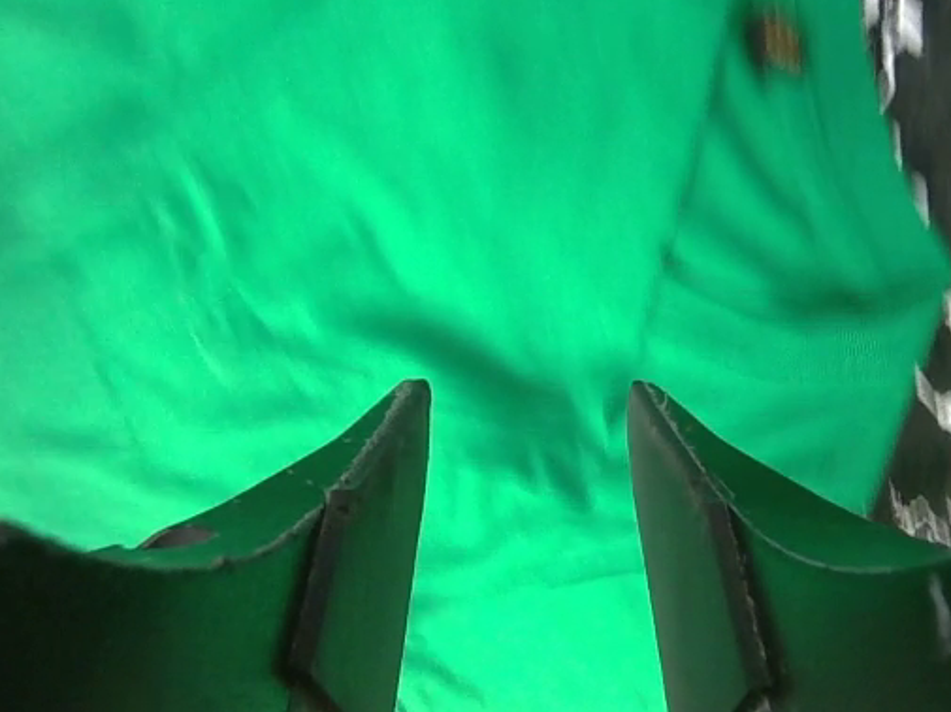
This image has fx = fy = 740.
[INFO] the green cloth at (304, 127) left or right of hand: Left.
